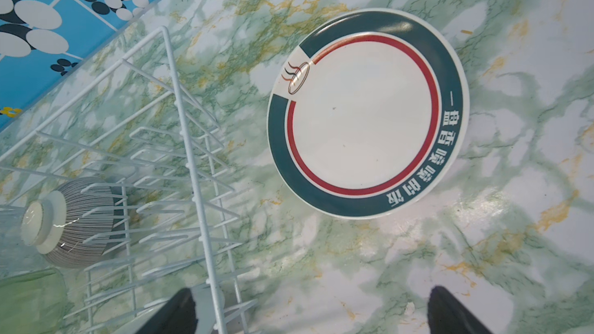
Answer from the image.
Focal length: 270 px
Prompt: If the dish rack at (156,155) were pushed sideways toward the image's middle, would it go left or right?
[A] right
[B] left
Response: A

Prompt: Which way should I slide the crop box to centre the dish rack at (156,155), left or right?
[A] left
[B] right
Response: A

